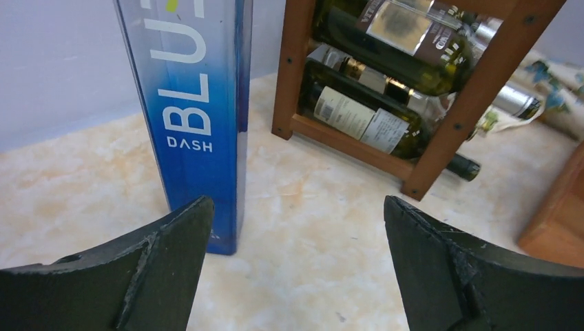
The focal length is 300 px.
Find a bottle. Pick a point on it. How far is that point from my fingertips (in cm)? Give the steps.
Where the fingertips would meet: pixel (296, 204), depth ≈ 14.9 cm
Bottle: pixel (346, 105), depth ≈ 40.9 cm
Ahead = object depth − fingertip depth = 40.9 − 14.9 = 26.0 cm
Right of the fingertips ≈ 6.7 cm
Down from the fingertips ≈ -10.2 cm
Straight-line distance = √(ahead² + right² + down²) = √(26.0² + 6.7² + (-10.2)²) = 28.7 cm
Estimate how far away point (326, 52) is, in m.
0.433
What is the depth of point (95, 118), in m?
0.417
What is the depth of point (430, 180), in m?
0.369
